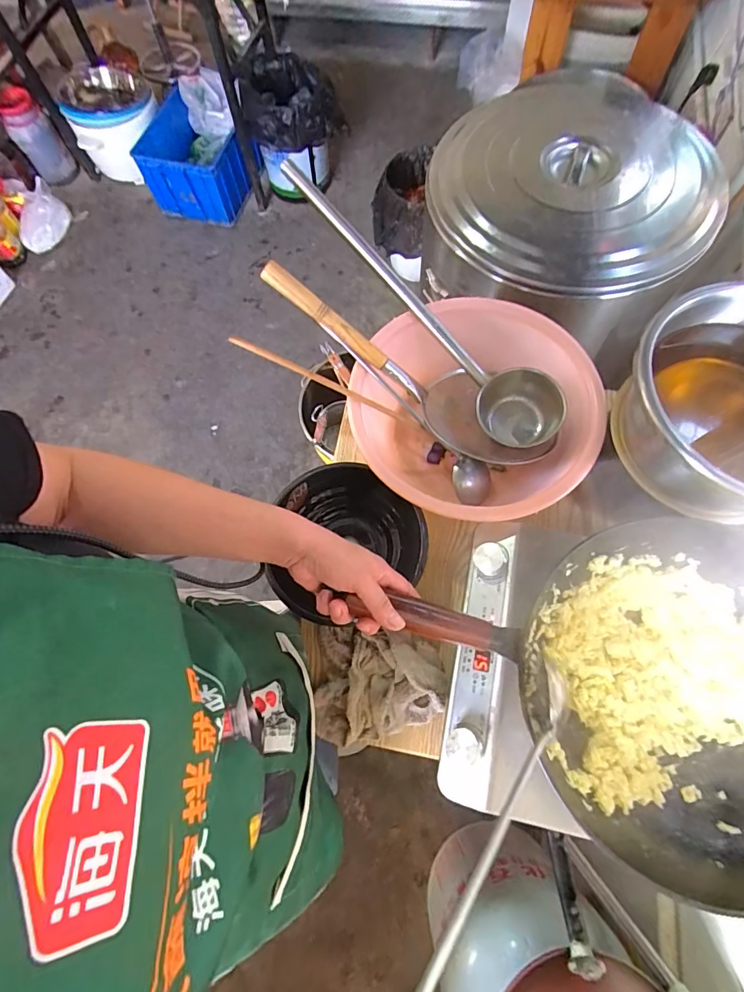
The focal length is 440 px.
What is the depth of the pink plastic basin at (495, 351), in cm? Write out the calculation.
Edges: (347, 409), (608, 409)
Physical size ≈ 40.2 cm
Size in pixels = 608 - 347 = 261 px
Distance from the camera = focal length * physical size / size in pixels = 440 * 40.2 / 261 = 67.8 cm
